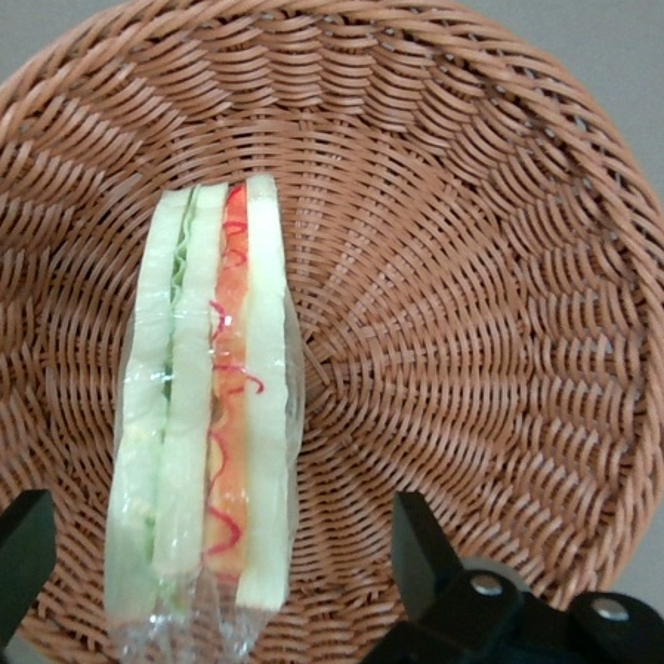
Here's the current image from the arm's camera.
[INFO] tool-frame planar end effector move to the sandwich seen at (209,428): left: 1cm / up: 2cm
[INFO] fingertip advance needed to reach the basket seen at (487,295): 9cm
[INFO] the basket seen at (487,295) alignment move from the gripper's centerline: right: 11cm / up: 5cm
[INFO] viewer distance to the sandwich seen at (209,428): 16cm
